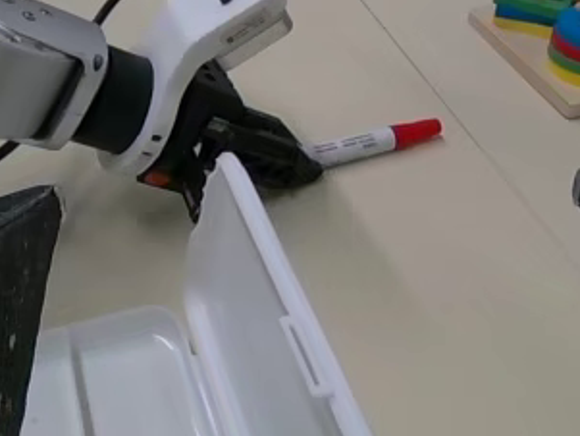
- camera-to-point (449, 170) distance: 17 in.
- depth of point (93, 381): 13 in.
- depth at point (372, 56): 20 in.
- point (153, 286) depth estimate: 14 in.
